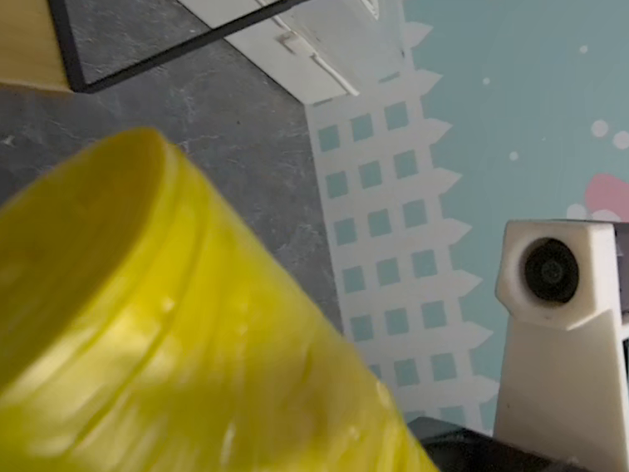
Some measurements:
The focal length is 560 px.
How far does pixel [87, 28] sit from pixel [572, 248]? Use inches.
Around 13.9 inches

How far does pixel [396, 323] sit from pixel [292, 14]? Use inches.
Around 14.1 inches

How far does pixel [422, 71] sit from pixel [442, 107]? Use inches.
Around 2.0 inches

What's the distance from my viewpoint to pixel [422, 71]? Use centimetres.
Around 67.4 centimetres

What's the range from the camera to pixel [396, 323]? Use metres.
Around 0.678 metres

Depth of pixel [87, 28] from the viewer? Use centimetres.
Around 39.6 centimetres

